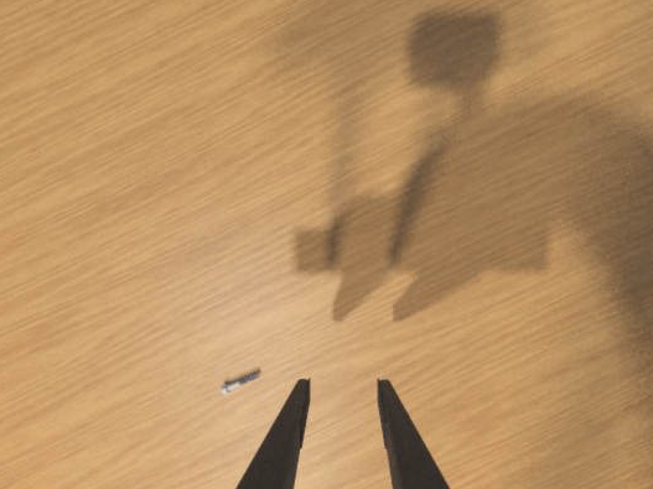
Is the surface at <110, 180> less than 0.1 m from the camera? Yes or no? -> no
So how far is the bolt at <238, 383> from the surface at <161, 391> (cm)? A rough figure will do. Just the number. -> 5
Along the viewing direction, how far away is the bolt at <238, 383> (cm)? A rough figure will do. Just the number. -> 19
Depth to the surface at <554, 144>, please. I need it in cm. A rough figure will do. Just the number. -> 17
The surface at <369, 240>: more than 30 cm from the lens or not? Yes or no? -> no
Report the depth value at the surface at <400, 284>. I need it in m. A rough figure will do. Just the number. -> 0.18
